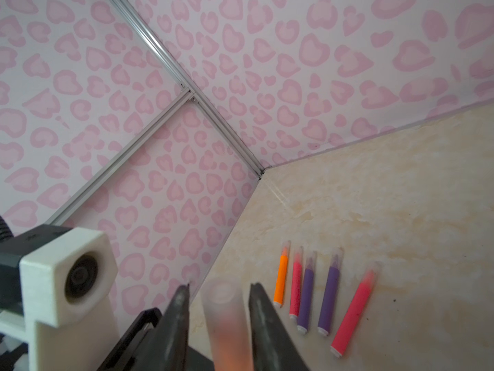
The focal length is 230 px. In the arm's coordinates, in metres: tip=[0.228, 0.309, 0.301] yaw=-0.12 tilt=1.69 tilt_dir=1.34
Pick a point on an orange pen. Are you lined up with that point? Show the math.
Orange pen: pixel (279, 288)
Going straight down, the gripper lands at: (214, 297)
Offset right in the image ≈ -0.088 m (as if seen from straight overhead; perspective puts the point's pixel right of the landing spot)
Offset up in the image ≈ 0.275 m
Image right, in the arm's axes = (cos(yaw), sin(yaw)) = (cos(-0.12), sin(-0.12)) = (0.993, -0.120)
Image up, in the arm's axes = (-sin(yaw), cos(yaw)) = (0.120, 0.993)
Move = offset right * image right + offset up * image up = -0.088 * (0.993, -0.120) + 0.275 * (0.120, 0.993) = (-0.054, 0.284) m
Target = tip + move = (0.228, 0.309) + (-0.054, 0.284) = (0.174, 0.593) m
Distance to move = sqrt((-0.054)^2 + 0.284^2) = 0.289 m
Lined up (within 0.02 m)? 0.289 >= 0.02, so no
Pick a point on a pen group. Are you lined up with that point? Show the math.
Pen group: pixel (302, 288)
Going straight down, the gripper lands at: (214, 297)
Offset right in the image ≈ -0.047 m (as if seen from straight overhead; perspective puts the point's pixel right of the landing spot)
Offset up in the image ≈ 0.248 m
Image right, in the arm's axes = (cos(yaw), sin(yaw)) = (cos(-0.12), sin(-0.12)) = (0.993, -0.120)
Image up, in the arm's axes = (-sin(yaw), cos(yaw)) = (0.120, 0.993)
Move = offset right * image right + offset up * image up = -0.047 * (0.993, -0.120) + 0.248 * (0.120, 0.993) = (-0.017, 0.252) m
Target = tip + move = (0.228, 0.309) + (-0.017, 0.252) = (0.211, 0.561) m
Distance to move = sqrt((-0.017)^2 + 0.252^2) = 0.253 m
Lined up (within 0.02 m)? 0.253 >= 0.02, so no
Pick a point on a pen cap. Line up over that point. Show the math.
Pen cap: pixel (312, 257)
Going straight down, the gripper lands at: (214, 297)
Offset right in the image ≈ -0.008 m (as if seen from straight overhead; perspective puts the point's pixel right of the landing spot)
Offset up in the image ≈ 0.296 m
Image right, in the arm's axes = (cos(yaw), sin(yaw)) = (cos(-0.12), sin(-0.12)) = (0.993, -0.120)
Image up, in the arm's axes = (-sin(yaw), cos(yaw)) = (0.120, 0.993)
Move = offset right * image right + offset up * image up = -0.008 * (0.993, -0.120) + 0.296 * (0.120, 0.993) = (0.028, 0.295) m
Target = tip + move = (0.228, 0.309) + (0.028, 0.295) = (0.256, 0.604) m
Distance to move = sqrt(0.028^2 + 0.295^2) = 0.296 m
Lined up before the move (within 0.02 m)? 0.296 >= 0.02, so no
